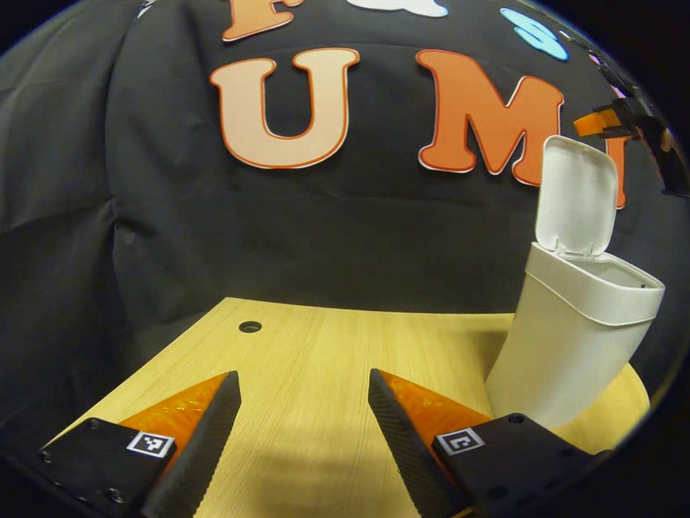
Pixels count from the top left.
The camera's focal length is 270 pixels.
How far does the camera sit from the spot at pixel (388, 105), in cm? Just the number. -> 43.9
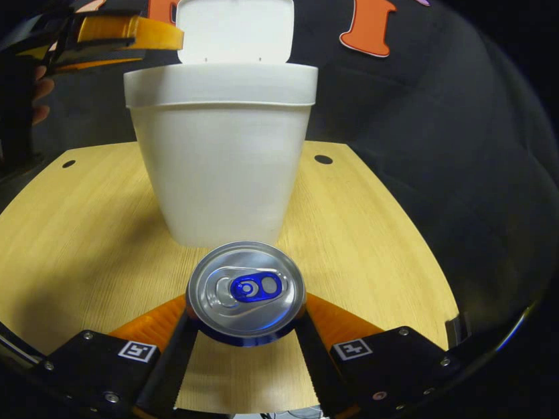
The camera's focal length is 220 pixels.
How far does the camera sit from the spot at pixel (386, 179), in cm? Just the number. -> 66.0
